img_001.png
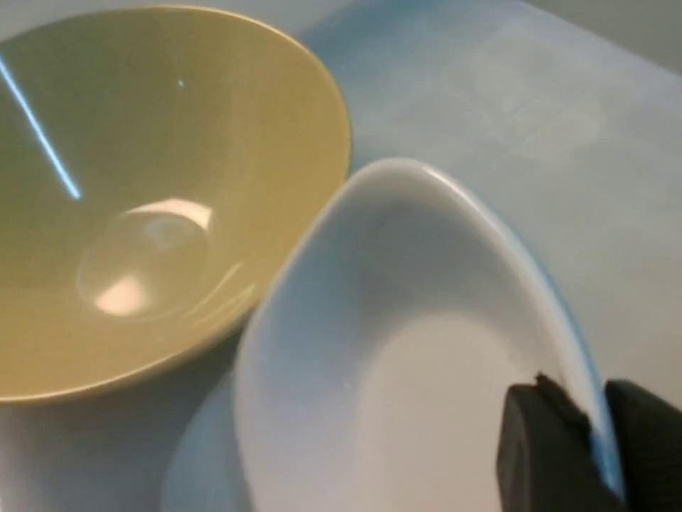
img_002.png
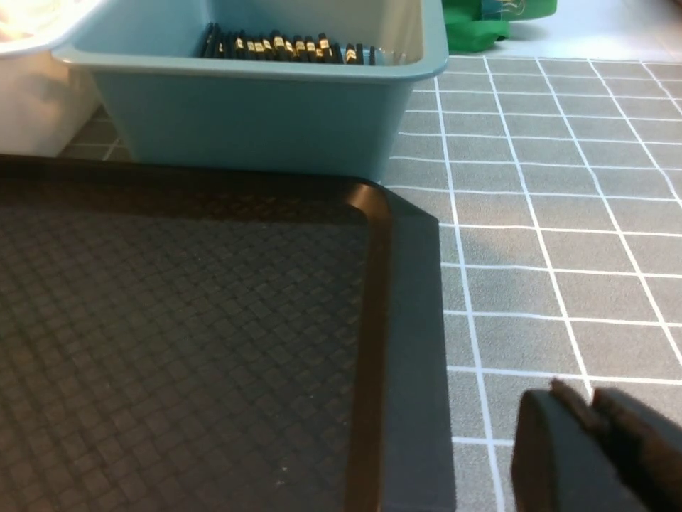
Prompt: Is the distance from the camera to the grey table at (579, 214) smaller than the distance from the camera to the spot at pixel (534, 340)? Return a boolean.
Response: False

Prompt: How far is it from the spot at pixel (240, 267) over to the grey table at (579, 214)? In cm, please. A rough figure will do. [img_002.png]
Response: 21

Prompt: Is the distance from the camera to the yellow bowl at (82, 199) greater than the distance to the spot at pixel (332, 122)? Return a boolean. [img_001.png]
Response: True

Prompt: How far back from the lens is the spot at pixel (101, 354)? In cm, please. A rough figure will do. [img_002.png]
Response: 30

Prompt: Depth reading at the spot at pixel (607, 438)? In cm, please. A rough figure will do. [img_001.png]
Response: 9

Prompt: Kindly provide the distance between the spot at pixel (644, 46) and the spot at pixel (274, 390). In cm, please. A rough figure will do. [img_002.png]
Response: 53

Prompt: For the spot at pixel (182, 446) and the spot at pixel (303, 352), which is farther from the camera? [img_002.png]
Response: spot at pixel (303, 352)

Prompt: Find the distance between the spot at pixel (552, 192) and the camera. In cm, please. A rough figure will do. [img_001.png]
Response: 34

